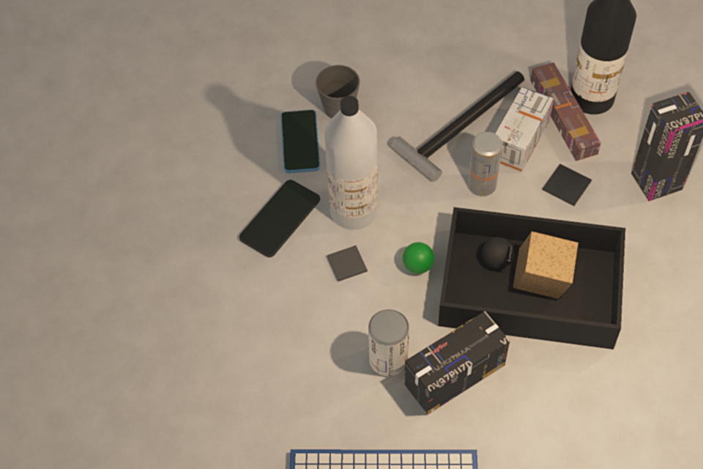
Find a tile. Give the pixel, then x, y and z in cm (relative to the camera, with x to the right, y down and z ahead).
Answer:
(567, 185), at (39.9, -9.2, 213.8)

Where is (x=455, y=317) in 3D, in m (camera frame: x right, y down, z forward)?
(0.177, 0.141, 1.957)

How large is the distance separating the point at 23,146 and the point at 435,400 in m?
0.95

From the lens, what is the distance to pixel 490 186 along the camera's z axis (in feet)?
6.92

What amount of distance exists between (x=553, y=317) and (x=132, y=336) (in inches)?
28.28

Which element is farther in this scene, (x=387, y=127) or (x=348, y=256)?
(x=387, y=127)

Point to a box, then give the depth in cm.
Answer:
(668, 146), 197.8 cm

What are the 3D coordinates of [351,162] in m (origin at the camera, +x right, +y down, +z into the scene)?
(0.001, -0.120, 1.927)

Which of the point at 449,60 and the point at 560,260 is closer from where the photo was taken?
the point at 560,260

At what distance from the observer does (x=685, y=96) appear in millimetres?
1985

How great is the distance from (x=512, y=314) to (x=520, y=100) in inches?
17.92

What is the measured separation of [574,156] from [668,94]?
25.0 cm

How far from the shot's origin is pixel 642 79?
227.5cm

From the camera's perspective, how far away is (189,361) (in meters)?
1.97

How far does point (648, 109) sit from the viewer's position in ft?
7.33

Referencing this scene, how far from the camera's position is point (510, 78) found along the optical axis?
225.3cm

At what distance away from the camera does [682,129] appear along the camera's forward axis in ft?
6.39

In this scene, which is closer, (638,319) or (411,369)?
(411,369)

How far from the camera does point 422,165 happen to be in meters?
2.15
